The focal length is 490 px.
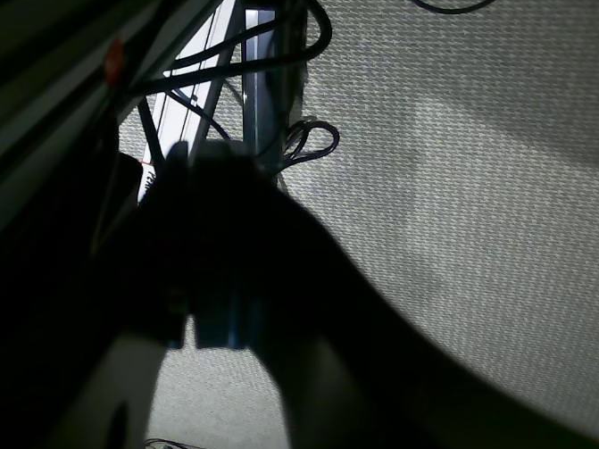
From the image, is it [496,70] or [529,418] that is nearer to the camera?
[529,418]

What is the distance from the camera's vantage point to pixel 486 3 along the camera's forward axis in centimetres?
52.2

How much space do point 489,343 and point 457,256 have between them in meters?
0.205

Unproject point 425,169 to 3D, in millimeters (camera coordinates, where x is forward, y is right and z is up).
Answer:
(656, 156, 72)

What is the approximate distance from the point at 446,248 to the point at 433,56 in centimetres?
29.1

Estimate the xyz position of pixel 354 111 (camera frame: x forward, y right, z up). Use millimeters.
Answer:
(608, 65, 139)

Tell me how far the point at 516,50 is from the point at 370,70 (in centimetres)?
14.9

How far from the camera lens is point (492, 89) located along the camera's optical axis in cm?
58.2

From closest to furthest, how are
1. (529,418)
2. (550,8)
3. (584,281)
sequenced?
1. (529,418)
2. (550,8)
3. (584,281)

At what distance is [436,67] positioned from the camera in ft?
1.867

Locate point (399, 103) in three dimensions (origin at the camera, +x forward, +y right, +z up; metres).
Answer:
(0.598, 0.115, 0.145)

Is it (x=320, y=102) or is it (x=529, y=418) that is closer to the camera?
(x=529, y=418)

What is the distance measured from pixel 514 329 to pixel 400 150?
1.270 feet

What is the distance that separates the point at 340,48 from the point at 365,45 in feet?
0.089

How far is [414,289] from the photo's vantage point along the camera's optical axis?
802mm

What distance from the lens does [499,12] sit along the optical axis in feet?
1.734

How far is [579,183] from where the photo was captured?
25.92 inches

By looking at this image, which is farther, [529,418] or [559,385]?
[559,385]

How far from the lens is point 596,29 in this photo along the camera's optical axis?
1.761ft

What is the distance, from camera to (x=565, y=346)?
86.3 centimetres

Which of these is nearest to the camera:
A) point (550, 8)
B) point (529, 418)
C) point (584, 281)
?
point (529, 418)

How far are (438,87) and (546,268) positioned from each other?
1.087ft

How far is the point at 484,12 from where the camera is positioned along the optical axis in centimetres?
52.9
